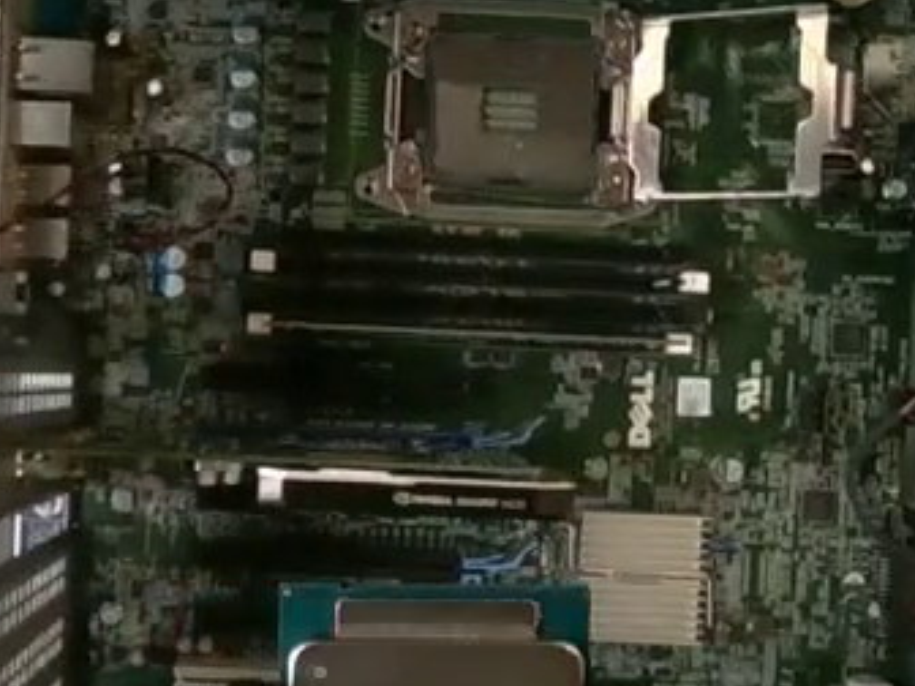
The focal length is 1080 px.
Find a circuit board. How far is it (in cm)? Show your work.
Position in the image: (725, 423)
Endpoints: (82, 321), (907, 302)
Size in the image = √((907 - 82)² + (321 - 302)²) = 825 px
Actual size ≈ 28.7 cm
Distance from the camera = focal length × actual size / size in the image = 1080 × 28.7 / 825 = 37.6 cm
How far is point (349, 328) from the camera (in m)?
0.367
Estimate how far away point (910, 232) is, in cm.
37.5
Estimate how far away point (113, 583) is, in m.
0.373
